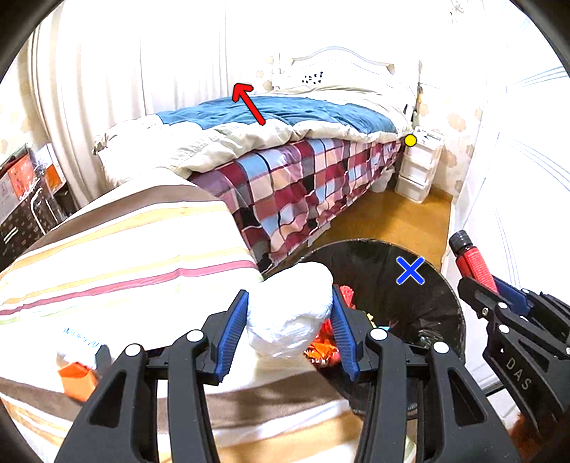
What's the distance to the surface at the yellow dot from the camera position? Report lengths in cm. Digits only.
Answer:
134.1
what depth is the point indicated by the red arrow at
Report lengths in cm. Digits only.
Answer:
202.1
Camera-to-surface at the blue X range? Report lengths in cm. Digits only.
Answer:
32.1
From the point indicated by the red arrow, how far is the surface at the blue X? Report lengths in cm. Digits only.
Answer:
259.8
